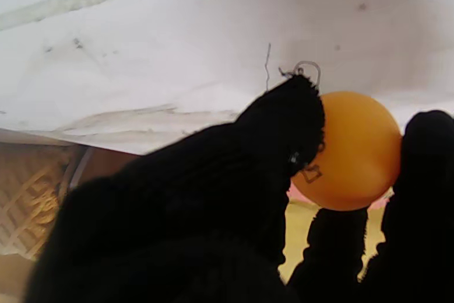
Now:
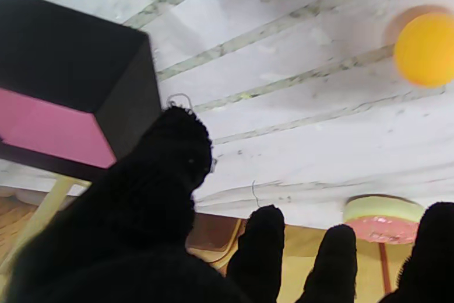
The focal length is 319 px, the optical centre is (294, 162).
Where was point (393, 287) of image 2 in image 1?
hidden
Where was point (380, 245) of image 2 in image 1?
hidden
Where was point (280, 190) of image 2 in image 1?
[180, 120]
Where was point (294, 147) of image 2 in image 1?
[173, 38]
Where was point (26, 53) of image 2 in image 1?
out of view
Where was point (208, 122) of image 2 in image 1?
out of view
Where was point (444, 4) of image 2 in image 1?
out of view
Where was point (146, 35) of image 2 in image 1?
out of view
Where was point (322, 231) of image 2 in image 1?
hidden
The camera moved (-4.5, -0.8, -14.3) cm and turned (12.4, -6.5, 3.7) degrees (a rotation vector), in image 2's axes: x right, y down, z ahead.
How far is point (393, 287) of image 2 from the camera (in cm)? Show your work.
In image 1: hidden, so can't triangulate
Depth ≈ 50.2 cm
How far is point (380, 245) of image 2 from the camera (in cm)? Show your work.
In image 1: hidden, so can't triangulate
Depth ≈ 54.2 cm
